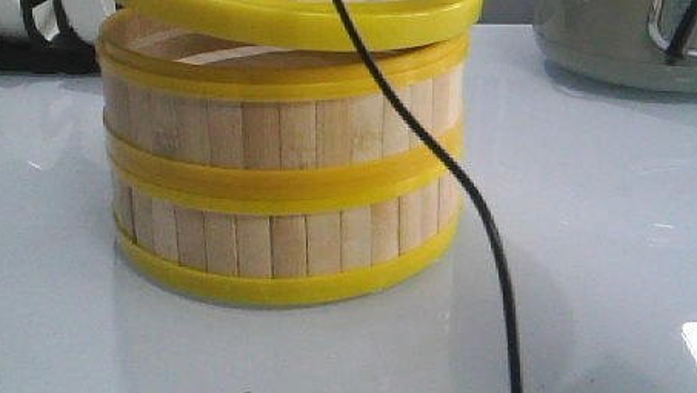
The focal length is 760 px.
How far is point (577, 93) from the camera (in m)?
0.73
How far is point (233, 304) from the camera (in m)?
0.40
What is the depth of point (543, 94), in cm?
72.0
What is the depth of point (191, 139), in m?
0.38
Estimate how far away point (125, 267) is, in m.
0.44
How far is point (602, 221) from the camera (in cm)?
49.2
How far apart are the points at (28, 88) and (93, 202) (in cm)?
28.9
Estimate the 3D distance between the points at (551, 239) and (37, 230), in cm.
32.6
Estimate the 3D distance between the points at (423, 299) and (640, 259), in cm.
13.8
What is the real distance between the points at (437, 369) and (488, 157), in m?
0.26
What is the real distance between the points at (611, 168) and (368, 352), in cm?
28.5
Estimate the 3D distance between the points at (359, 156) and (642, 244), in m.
0.20
